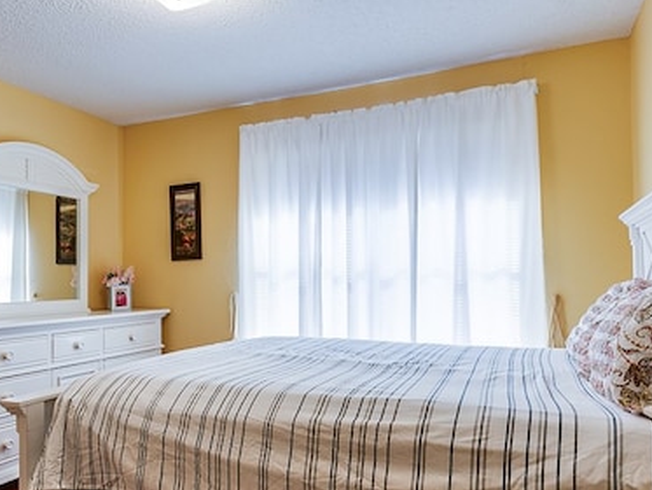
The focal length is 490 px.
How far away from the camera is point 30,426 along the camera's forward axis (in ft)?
5.12

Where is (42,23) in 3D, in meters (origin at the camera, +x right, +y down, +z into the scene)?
(-1.46, -1.13, 2.48)

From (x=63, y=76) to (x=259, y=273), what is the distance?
1846 millimetres

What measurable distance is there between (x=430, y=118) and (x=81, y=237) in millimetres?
2654

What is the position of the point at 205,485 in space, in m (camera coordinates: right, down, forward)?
(-0.35, 0.69, 1.35)

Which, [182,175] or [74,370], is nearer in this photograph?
[74,370]

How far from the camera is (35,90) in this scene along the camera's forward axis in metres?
3.34

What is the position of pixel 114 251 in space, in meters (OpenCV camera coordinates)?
(-1.81, 0.06, 4.05)

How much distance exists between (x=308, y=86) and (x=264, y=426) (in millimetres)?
2679

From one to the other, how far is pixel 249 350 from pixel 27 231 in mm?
2024

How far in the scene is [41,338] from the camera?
9.08ft

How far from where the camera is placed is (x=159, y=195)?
4.05 meters

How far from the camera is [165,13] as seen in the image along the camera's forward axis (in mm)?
2470

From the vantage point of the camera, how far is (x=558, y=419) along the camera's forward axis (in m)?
1.18

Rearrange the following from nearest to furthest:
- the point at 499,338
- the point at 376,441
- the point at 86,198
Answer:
the point at 376,441 < the point at 499,338 < the point at 86,198

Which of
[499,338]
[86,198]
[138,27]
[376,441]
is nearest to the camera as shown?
[376,441]

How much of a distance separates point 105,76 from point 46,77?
40 centimetres

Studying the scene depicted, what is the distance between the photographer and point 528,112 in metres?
3.06

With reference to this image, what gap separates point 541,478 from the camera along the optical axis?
1096 mm

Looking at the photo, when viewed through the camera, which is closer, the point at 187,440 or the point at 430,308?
the point at 187,440

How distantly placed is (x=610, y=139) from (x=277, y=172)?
6.72ft

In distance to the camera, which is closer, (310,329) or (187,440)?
(187,440)

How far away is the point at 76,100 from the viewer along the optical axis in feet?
11.8
